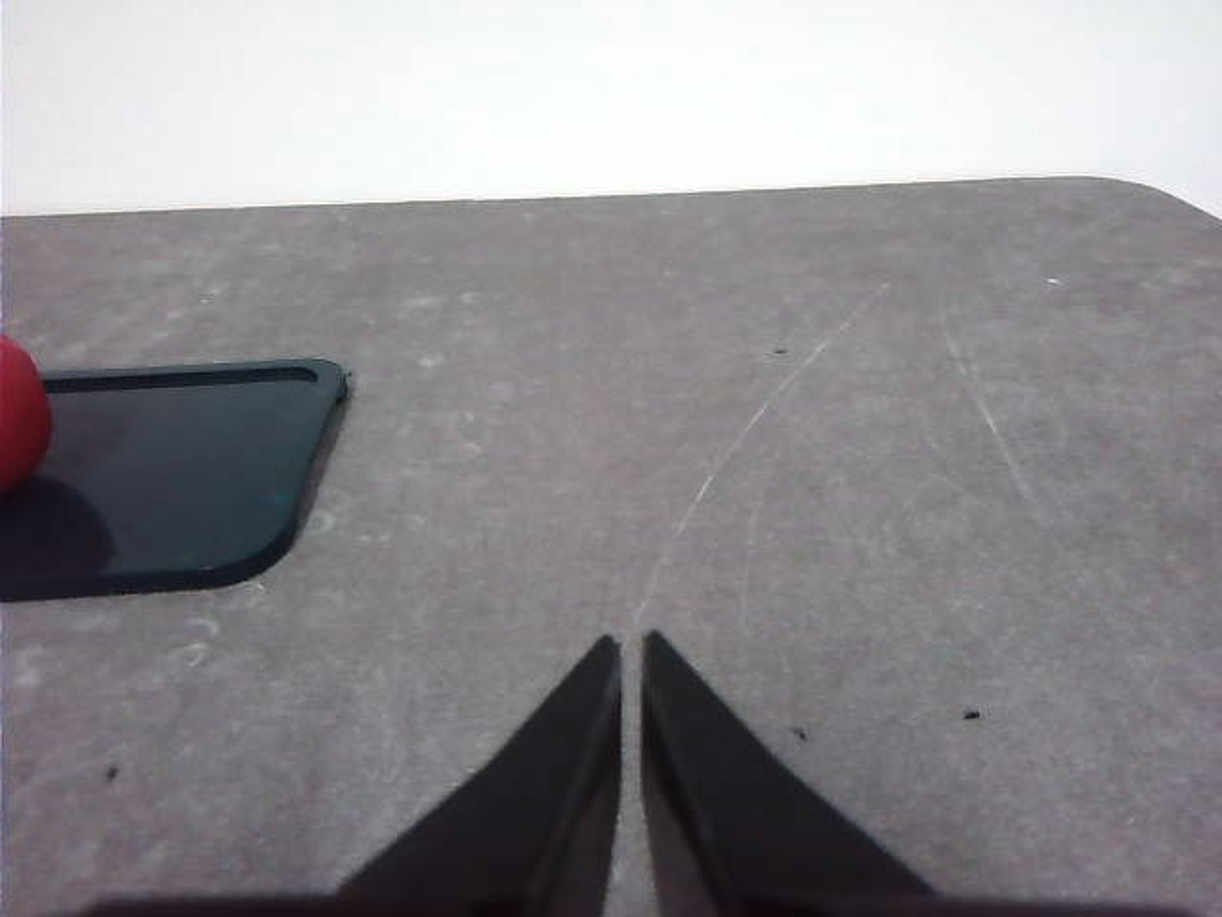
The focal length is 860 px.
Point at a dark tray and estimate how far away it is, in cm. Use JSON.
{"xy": [172, 482], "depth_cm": 35.6}
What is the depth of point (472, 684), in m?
0.272
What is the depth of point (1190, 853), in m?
0.224
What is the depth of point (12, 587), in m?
0.302
